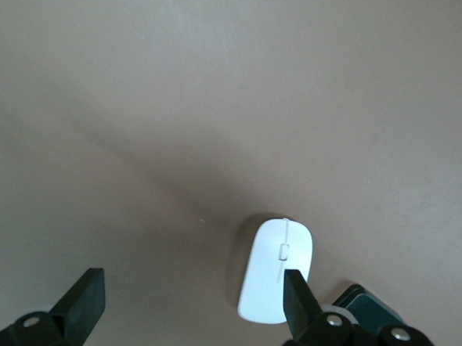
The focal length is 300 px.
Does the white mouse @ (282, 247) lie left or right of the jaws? Hmm, right.
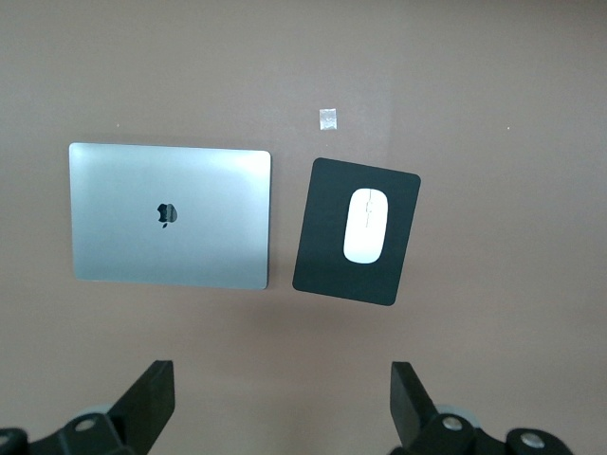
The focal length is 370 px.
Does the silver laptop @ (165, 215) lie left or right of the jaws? Hmm, left.
